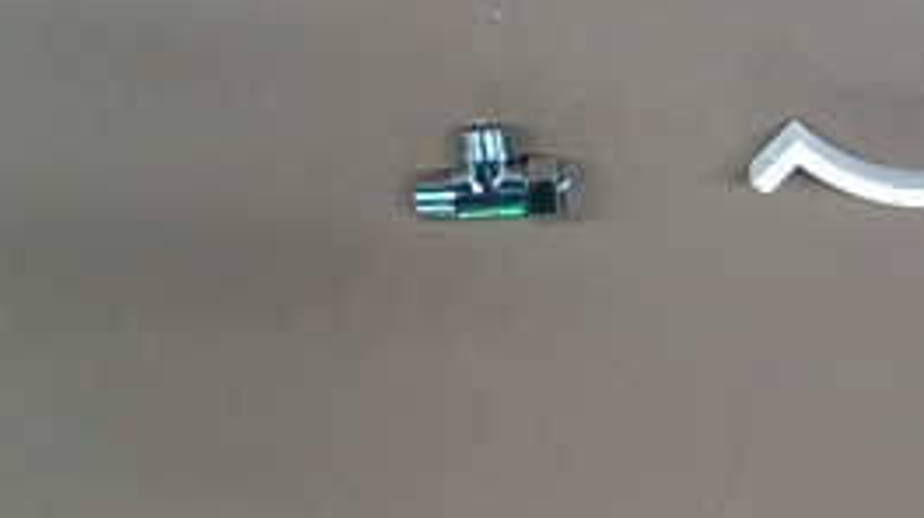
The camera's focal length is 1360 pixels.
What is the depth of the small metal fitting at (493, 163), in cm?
53.5
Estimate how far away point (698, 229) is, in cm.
54.1
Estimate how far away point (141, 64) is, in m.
0.541
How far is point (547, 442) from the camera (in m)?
0.570
